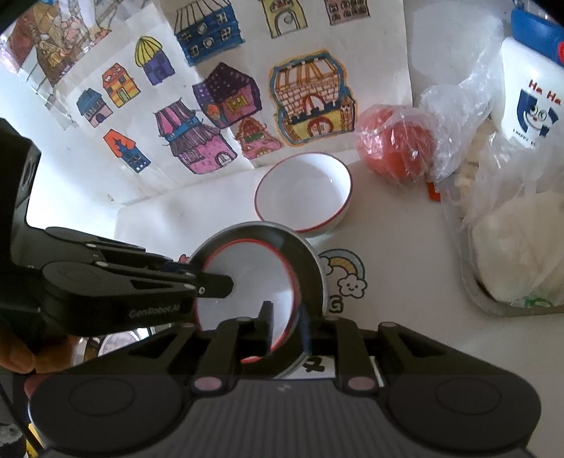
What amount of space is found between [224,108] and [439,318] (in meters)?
0.269

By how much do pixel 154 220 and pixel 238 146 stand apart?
0.522 ft

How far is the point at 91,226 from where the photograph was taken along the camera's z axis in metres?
0.452

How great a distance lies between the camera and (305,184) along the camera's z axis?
0.256 metres

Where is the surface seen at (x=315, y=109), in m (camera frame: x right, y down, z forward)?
(0.029, -0.134, 0.232)

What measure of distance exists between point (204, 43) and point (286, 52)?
7.3 centimetres

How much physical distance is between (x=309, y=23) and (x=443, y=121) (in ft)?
0.444

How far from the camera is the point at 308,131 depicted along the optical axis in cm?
25.4

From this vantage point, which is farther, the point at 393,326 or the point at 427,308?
the point at 427,308

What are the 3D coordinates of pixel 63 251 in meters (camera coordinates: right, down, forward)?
(-0.135, 0.004, 0.116)

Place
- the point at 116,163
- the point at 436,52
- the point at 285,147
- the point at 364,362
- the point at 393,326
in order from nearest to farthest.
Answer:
1. the point at 364,362
2. the point at 393,326
3. the point at 436,52
4. the point at 285,147
5. the point at 116,163

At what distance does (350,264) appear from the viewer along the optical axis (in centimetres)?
21.3

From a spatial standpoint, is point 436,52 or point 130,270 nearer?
point 130,270

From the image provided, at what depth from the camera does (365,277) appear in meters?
0.203

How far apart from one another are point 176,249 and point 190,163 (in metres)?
0.111

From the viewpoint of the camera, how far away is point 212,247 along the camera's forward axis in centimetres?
19.3

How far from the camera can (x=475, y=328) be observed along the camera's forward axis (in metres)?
0.150

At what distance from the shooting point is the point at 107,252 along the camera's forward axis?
0.474 ft

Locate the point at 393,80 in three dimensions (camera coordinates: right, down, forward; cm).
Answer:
(10.1, -15.5, 19.4)

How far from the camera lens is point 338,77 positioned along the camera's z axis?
202mm

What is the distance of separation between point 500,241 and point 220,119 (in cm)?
26.5

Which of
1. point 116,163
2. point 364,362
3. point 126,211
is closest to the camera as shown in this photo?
point 364,362

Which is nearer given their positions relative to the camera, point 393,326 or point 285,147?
point 393,326
